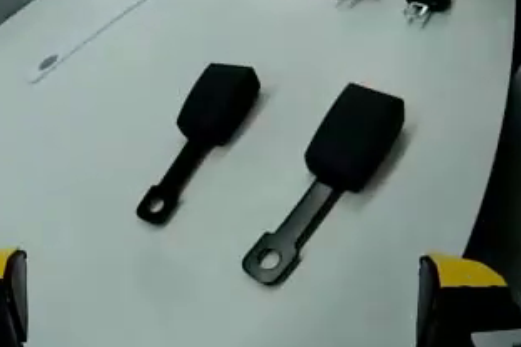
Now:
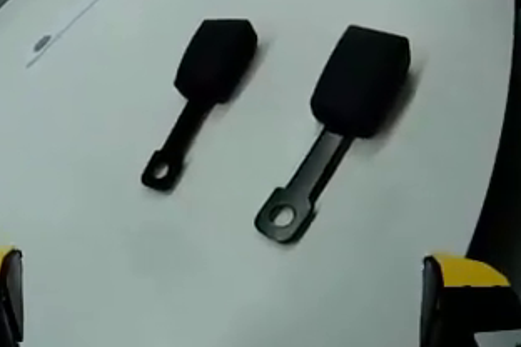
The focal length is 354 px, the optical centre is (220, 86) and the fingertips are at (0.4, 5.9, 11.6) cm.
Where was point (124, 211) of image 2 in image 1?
[117, 239]
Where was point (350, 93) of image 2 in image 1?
[344, 148]
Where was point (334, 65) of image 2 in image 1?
[331, 121]
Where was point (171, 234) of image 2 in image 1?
[163, 266]
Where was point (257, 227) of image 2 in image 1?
[244, 268]
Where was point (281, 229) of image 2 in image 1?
[267, 271]
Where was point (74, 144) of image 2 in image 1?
[72, 168]
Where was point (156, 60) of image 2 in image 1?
[159, 96]
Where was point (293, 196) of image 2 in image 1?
[280, 241]
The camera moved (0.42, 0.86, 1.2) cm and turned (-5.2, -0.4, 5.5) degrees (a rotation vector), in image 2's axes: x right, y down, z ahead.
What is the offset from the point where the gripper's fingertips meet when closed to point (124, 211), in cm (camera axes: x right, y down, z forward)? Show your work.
In image 1: (117, 239)
Lens distortion: too large to triangulate
Depth ~ 24.7 cm
Right of the camera ~ -7.2 cm
Down from the camera ~ 9.3 cm
From the fingertips = (right, down, depth) - fingertips = (-7.2, 9.3, 24.7) - (0.4, 5.9, 11.6) = (-7.6, 3.4, 13.1) cm
Would closing now pinch that exact spot? no
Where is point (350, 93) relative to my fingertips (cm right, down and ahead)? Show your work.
In image 1: (344, 148)
Lens distortion: too large to triangulate
Depth ~ 21.1 cm
Right of the camera ~ 8.1 cm
Down from the camera ~ 0.4 cm
From the fingertips = (right, down, depth) - fingertips = (8.1, 0.4, 21.1) - (0.4, 5.9, 11.6) = (7.7, -5.5, 9.5) cm
Would closing now pinch that exact spot? no
